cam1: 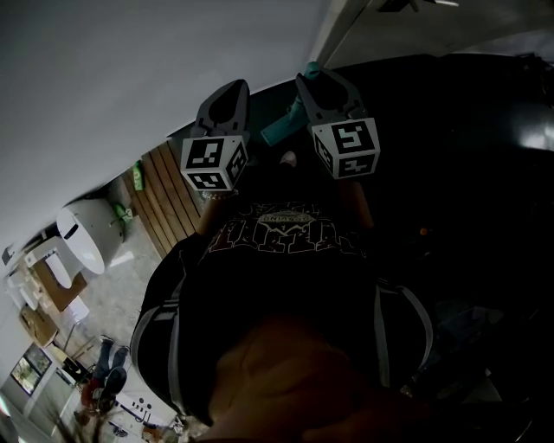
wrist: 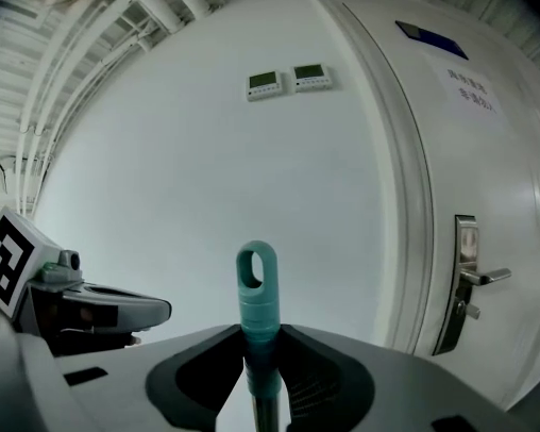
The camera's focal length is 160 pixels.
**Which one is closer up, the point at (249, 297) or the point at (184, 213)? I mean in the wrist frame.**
The point at (249, 297)

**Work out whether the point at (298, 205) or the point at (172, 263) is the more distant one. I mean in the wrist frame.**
The point at (172, 263)

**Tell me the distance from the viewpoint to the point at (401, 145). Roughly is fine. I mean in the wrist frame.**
Roughly 25 cm

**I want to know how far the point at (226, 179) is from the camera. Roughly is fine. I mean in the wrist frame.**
Roughly 36 cm

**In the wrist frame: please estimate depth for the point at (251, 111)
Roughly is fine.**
Roughly 36 cm

